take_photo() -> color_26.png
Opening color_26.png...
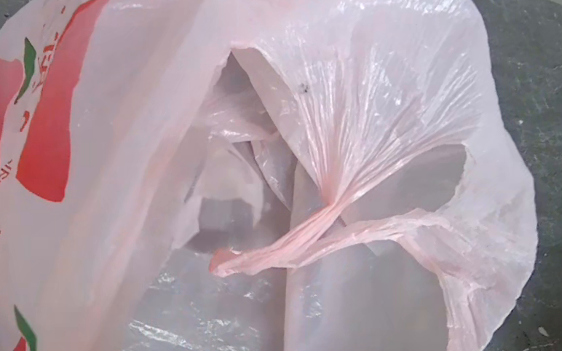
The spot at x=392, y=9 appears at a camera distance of 14.1 centimetres.
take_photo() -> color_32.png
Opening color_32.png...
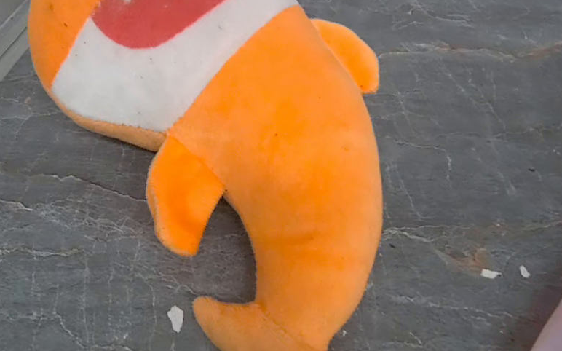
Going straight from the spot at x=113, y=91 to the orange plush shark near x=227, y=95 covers 4.7 centimetres.
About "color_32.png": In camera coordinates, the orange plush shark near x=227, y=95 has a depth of 18.4 centimetres.
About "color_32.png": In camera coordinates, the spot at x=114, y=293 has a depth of 19.0 centimetres.
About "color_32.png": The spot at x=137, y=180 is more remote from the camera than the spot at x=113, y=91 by 4.2 centimetres.
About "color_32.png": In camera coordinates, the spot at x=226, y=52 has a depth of 18.4 centimetres.
